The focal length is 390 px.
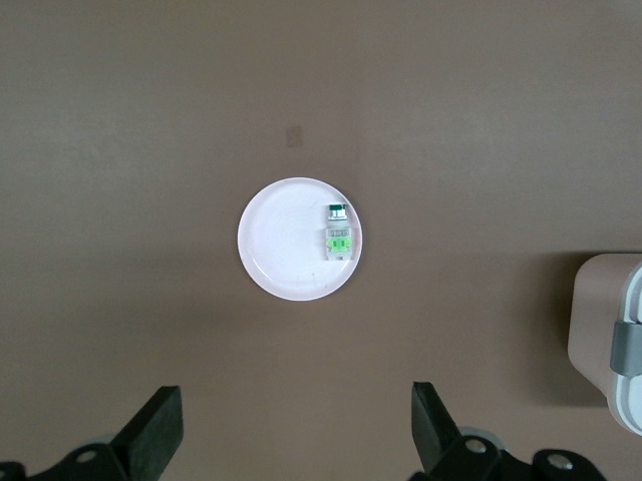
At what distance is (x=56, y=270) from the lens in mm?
595

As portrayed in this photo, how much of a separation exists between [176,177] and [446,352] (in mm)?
499

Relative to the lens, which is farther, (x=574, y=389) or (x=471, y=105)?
(x=574, y=389)

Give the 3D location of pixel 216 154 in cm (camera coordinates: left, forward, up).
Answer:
(15.9, 57.2, 13.3)

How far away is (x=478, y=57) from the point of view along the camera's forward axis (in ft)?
1.82

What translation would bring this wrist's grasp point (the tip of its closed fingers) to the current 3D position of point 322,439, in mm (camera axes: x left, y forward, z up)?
(-7, 476, -260)

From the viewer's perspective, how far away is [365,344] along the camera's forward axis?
617 mm

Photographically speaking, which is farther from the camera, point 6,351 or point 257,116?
point 6,351

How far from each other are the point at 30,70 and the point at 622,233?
35.87 inches

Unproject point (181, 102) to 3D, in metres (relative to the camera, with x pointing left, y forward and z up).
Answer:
(0.208, 0.561, 0.207)

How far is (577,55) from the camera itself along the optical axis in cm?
55.4

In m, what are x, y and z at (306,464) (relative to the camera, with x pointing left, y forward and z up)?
(0.030, 0.647, -0.368)

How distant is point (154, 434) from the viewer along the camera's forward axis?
126 millimetres

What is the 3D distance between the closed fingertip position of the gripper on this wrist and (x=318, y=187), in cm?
43.8

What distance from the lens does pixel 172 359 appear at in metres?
0.62

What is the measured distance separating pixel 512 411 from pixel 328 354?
1.049 ft

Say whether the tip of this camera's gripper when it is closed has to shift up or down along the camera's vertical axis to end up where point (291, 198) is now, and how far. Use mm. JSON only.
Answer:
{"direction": "up", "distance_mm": 131}

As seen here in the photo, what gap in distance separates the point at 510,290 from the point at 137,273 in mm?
579

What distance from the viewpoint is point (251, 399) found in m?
0.63

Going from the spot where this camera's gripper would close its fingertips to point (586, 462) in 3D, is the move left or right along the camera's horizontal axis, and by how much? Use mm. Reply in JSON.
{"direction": "right", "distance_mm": 75}

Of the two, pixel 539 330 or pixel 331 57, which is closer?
pixel 331 57

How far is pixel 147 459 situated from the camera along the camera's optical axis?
12.1cm

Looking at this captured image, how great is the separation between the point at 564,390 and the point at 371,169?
1.572 feet

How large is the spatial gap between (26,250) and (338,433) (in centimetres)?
57.0

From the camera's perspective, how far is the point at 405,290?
1.982 feet
